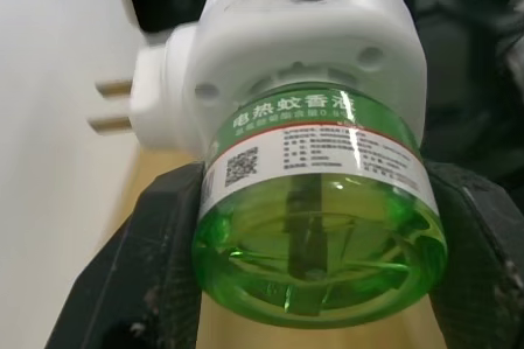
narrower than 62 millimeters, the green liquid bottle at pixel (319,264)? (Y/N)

Y

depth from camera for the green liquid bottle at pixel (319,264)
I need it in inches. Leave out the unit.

2.8

